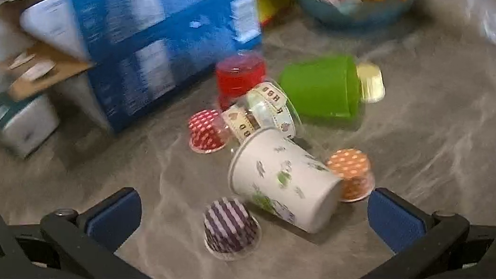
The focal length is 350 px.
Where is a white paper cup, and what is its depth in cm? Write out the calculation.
Location: (271, 172)
Edge pixels: (267, 210), (305, 151)
Span in pixels = √((305 − 267)² + (210 − 151)²) = 70 px
True span ≈ 5.8 cm
Depth = focal length × true span ÷ span in pixels = 350 × 5.8 ÷ 70 = 29.0 cm
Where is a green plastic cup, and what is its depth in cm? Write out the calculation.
Location: (323, 87)
Edge pixels: (315, 59), (324, 118)
Span in pixels = √((324 − 315)² + (118 − 59)²) = 60 px
True span ≈ 6.6 cm
Depth = focal length × true span ÷ span in pixels = 350 × 6.6 ÷ 60 = 38.5 cm
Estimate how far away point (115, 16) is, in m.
0.390
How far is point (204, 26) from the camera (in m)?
0.510
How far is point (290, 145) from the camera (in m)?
0.295
